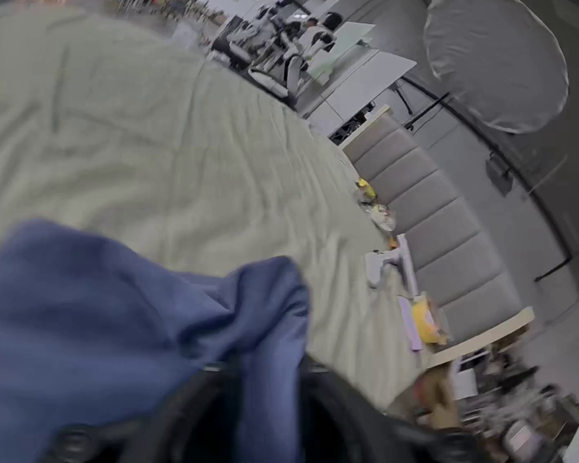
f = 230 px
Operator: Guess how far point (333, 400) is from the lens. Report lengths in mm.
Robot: 62 millimetres.
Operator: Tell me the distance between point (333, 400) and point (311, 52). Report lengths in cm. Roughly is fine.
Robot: 302 centimetres.
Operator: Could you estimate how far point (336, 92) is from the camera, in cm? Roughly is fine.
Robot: 305 centimetres.
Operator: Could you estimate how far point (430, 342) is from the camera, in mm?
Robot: 480 millimetres.
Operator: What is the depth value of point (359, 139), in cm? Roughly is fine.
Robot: 117 centimetres.
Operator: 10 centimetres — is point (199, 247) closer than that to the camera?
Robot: No.
